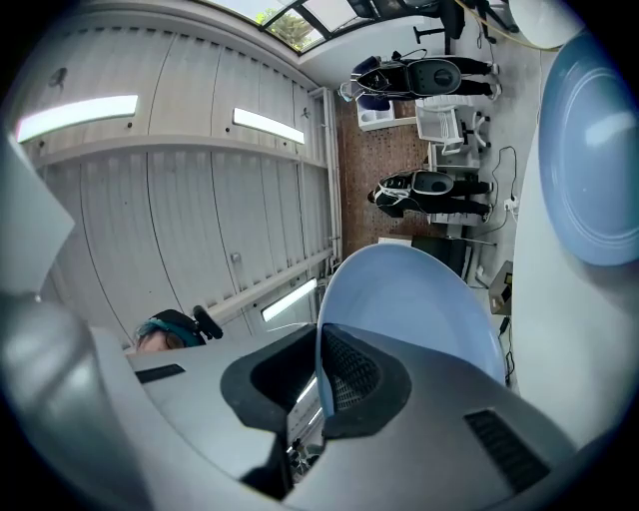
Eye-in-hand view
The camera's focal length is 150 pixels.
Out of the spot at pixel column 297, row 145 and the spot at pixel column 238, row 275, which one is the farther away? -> The spot at pixel column 297, row 145.
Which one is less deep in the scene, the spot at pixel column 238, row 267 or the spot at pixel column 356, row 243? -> The spot at pixel column 238, row 267.
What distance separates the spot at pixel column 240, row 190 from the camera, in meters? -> Approximately 1.73 meters.
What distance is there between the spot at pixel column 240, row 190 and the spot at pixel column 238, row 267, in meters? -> Approximately 1.02 meters.
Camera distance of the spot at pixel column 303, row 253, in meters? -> Approximately 2.94 meters.
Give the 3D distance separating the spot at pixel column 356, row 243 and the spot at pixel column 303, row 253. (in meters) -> Approximately 1.20 meters.
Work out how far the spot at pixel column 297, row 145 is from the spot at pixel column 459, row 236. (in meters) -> Approximately 3.21 meters.
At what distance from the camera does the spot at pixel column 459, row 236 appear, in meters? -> Approximately 1.96 meters.
